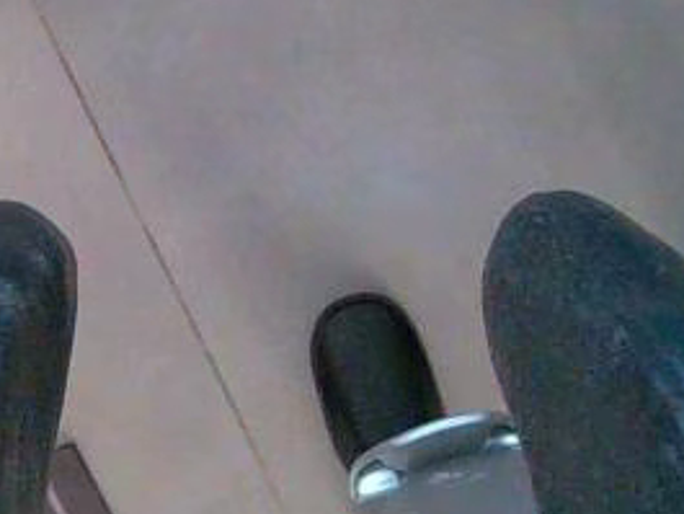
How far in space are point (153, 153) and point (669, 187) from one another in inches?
12.23

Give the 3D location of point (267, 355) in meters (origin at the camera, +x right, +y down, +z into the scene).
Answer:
(-0.048, 0.060, 0.649)

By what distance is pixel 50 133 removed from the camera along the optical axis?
2.021 feet

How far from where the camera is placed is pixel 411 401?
64.1 centimetres

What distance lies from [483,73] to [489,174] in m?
0.060

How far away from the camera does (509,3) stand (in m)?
0.626

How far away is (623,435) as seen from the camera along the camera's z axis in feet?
0.247

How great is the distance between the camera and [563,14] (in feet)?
2.067

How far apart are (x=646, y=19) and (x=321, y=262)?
0.787ft

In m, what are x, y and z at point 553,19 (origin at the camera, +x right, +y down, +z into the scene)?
(0.123, -0.141, 0.630)

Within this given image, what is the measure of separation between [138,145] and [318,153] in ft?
0.359

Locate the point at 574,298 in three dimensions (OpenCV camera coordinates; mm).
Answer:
(18, 3, 85)

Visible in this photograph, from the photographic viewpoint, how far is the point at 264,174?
2.069 feet

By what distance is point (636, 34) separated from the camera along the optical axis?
636 millimetres

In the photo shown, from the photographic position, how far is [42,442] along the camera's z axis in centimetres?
8.3

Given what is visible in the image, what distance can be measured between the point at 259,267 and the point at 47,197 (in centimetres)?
13.6

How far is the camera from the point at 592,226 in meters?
0.094
